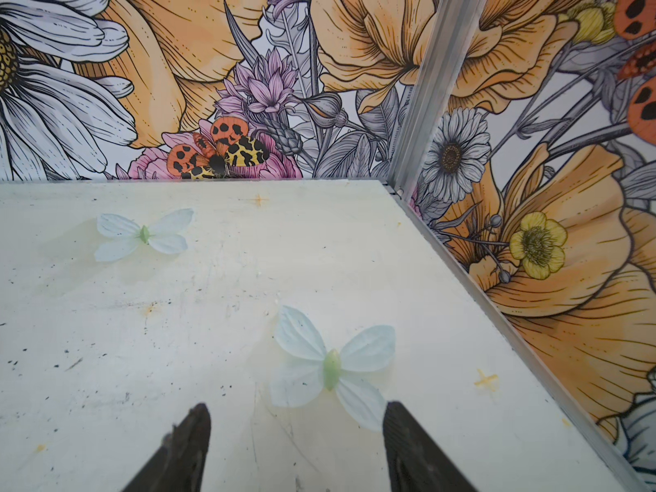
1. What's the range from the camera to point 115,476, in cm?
Close to 13.8 cm.
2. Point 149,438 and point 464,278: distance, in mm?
About 311 mm, straight-line.
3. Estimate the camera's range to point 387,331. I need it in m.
Approximately 0.246 m.
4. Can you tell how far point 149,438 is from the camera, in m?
Maybe 0.154 m.
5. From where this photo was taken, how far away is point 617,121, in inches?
The camera is 9.6 in from point 617,121.
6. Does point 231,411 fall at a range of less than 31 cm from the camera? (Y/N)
Y
